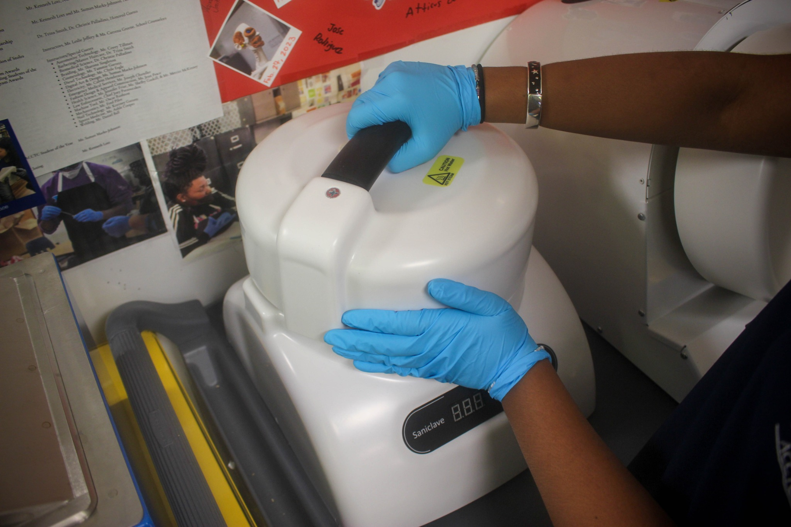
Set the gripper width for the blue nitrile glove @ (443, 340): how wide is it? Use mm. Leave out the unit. 82
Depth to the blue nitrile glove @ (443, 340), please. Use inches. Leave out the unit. 19.6
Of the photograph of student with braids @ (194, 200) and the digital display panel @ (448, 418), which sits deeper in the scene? photograph of student with braids
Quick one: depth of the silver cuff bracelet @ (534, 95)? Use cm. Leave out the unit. 57.6
